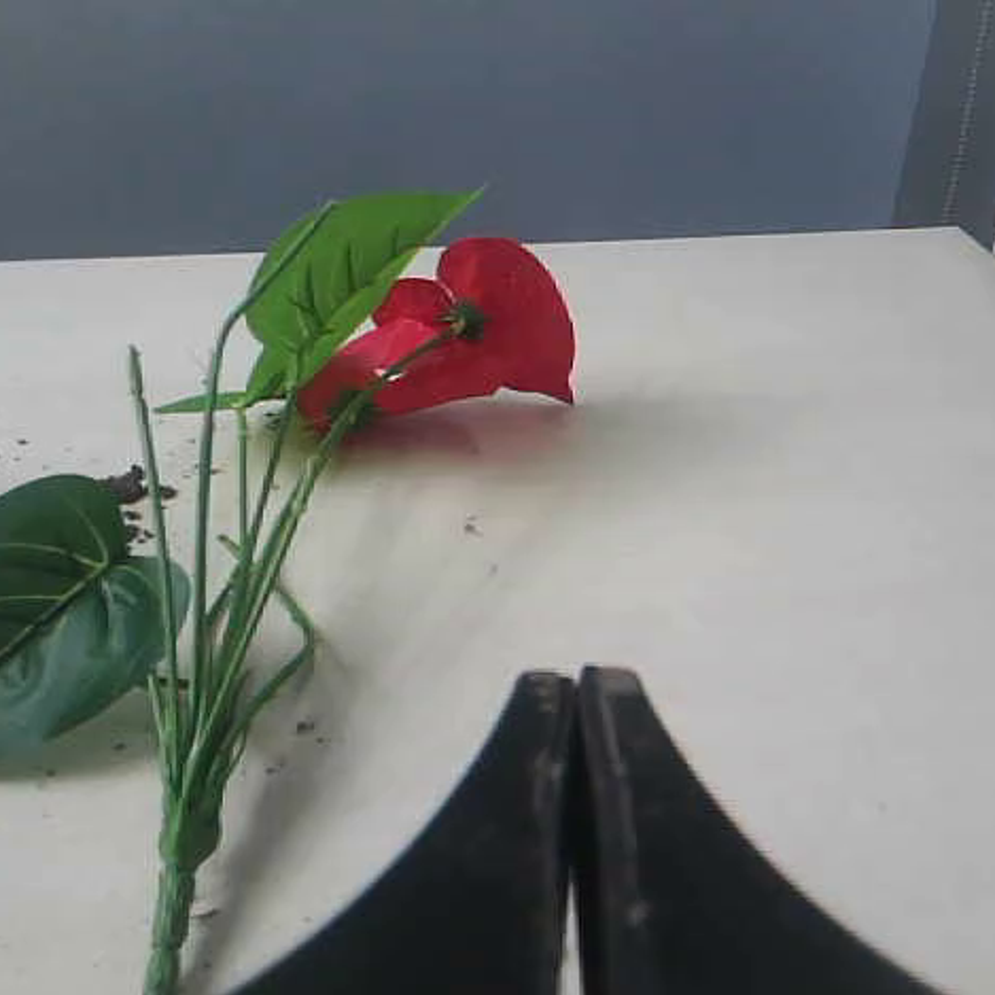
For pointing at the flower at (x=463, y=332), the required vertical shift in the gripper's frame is down.
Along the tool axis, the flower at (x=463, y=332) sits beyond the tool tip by 365 mm.
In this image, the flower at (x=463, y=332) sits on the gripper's left.
